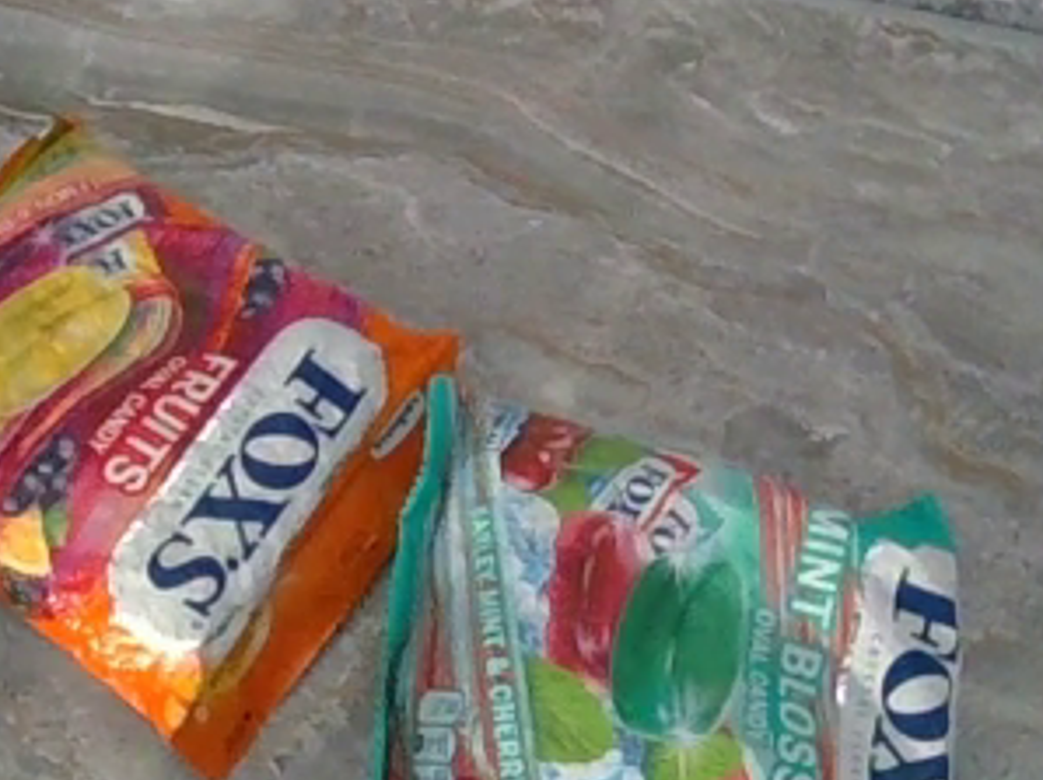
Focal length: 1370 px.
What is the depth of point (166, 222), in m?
0.39
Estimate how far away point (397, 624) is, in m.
0.33
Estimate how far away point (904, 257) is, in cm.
43.7
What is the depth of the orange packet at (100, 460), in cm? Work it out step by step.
True size: about 11.6 cm
Edge pixels: (5, 595), (254, 244)
Size in the image = sqrt((254 - 5)^2 + (595 - 244)^2) = 430 px
Distance from the camera = focal length * true size / size in the image = 1370 * 11.6 / 430 = 37.0 cm
